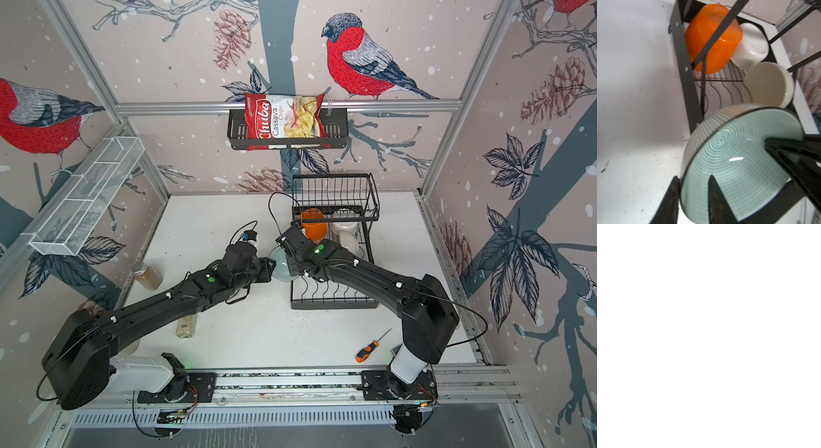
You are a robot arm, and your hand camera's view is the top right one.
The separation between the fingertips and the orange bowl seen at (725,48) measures 221 millimeters.
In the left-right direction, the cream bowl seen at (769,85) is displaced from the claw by 171 millimeters right.
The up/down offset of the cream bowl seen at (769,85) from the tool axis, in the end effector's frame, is 7 millimeters up.
